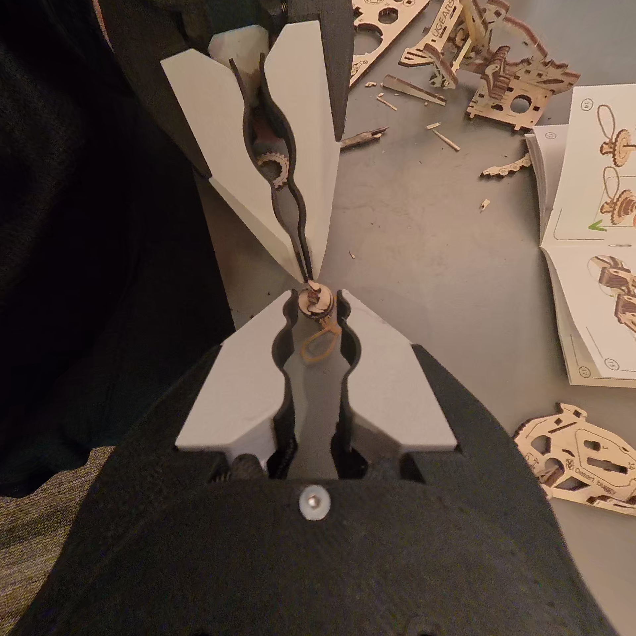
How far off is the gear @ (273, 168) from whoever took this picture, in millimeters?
212 millimeters.
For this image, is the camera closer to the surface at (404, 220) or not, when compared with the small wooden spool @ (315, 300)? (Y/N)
N.
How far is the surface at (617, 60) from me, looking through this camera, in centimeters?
20.2 centimeters.
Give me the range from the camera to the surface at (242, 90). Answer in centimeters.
10.6 centimeters.
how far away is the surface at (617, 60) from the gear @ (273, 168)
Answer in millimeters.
273 millimeters.
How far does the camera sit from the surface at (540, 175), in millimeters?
177 millimeters.
